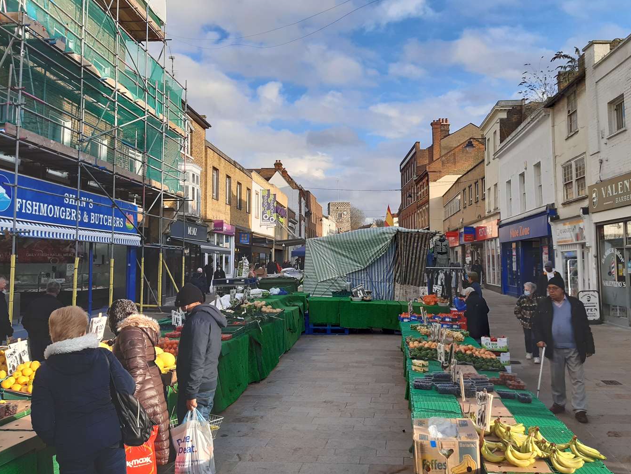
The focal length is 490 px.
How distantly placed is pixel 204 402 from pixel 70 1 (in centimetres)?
1426

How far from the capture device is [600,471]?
3.58m

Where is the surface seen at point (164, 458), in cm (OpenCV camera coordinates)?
(-149, 217, 481)

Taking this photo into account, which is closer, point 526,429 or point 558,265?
point 526,429

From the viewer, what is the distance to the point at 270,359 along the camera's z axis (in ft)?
32.3

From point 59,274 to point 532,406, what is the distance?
15.2 metres

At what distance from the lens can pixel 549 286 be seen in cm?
700

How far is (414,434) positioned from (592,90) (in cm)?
1516

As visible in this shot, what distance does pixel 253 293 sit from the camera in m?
13.9

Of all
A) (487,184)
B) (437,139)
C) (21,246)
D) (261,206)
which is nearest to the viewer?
(21,246)

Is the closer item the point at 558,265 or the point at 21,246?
the point at 21,246

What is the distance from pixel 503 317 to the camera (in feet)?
58.8

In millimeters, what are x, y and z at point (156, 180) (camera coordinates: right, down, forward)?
(-6424, -2263, 19665)

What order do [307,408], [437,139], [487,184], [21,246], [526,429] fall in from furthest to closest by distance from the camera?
[437,139] → [487,184] → [21,246] → [307,408] → [526,429]

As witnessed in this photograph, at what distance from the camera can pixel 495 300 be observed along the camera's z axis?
23778mm

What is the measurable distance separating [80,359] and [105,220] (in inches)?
529

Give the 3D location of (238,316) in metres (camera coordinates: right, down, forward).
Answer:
(-1.63, 1.68, 10.33)

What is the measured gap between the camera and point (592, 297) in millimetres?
10324

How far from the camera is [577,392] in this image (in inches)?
269

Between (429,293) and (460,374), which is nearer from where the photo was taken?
(460,374)

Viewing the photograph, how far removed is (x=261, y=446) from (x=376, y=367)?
474cm

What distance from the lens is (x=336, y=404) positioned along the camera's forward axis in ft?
25.1

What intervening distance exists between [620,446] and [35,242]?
49.6 feet
